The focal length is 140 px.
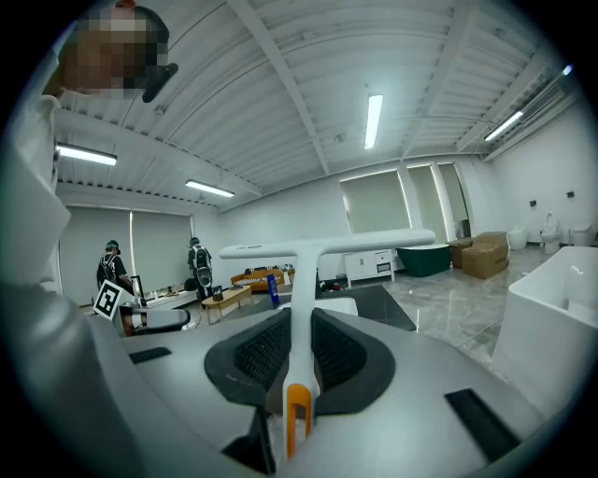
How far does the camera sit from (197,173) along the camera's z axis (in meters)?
2.31

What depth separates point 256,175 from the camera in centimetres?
303.8

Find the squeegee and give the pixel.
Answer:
(301,272)

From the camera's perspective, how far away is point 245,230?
4192mm

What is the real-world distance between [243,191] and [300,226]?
196.9 centimetres

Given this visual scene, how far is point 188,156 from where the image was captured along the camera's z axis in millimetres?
1720

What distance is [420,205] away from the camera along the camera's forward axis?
9.304 feet

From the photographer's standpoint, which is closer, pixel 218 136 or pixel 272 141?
pixel 218 136

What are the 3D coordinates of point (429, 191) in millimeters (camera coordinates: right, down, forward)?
(3229, -1231, 2735)

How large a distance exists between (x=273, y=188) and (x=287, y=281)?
2566mm

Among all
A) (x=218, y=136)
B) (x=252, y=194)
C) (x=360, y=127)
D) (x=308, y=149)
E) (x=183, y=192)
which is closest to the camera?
(x=218, y=136)

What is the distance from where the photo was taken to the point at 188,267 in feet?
11.03

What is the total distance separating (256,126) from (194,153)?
114.6 centimetres

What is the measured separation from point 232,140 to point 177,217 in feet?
9.60

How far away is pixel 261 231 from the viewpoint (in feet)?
13.23

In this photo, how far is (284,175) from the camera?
332.2 cm

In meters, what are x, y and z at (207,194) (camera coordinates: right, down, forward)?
(-2.584, -1.265, 3.375)

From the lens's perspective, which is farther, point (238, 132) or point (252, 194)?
point (252, 194)
